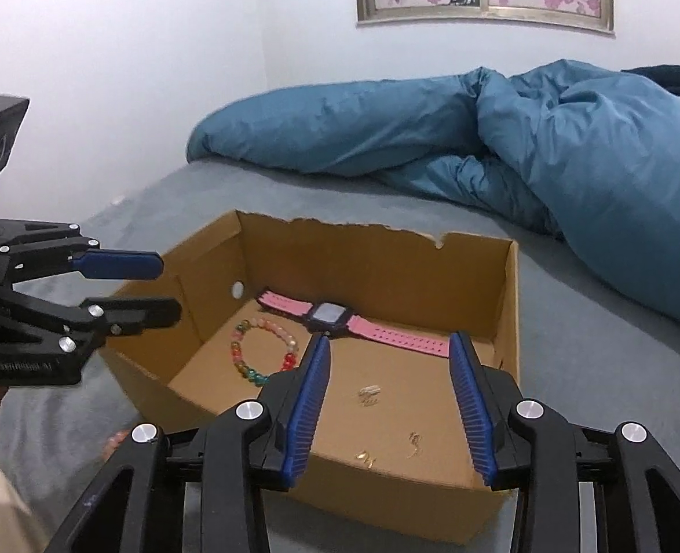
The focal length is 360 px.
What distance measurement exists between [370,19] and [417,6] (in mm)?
278

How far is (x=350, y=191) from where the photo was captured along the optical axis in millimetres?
697

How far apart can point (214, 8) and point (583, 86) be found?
194.1cm

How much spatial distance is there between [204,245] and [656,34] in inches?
78.15

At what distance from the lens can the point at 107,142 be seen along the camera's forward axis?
127.3cm

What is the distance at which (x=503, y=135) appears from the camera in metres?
0.437

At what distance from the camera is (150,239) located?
57.2cm

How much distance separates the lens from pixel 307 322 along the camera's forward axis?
1.191ft

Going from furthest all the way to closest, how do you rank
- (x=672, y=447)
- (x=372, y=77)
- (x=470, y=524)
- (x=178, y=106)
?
(x=372, y=77) > (x=178, y=106) > (x=672, y=447) > (x=470, y=524)

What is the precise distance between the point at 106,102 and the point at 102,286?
127.3 cm

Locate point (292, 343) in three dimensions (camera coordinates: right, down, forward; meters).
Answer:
(-0.047, 0.066, 0.348)

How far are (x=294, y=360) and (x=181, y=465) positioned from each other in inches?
10.31

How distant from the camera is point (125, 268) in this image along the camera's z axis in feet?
0.619

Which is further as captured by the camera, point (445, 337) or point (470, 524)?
point (445, 337)

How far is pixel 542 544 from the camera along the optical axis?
1.55 inches

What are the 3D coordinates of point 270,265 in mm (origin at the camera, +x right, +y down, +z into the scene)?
(-77, -12, 395)

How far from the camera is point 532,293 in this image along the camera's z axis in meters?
0.383

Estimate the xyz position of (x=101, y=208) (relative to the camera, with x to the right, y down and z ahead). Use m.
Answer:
(-1.104, -0.285, 1.350)

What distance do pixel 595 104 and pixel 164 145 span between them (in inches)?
70.22

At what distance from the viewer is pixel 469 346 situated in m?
0.104

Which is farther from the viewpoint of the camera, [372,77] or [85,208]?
[372,77]

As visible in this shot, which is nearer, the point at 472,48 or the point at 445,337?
the point at 445,337

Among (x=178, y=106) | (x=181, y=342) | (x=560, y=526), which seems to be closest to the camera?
(x=560, y=526)
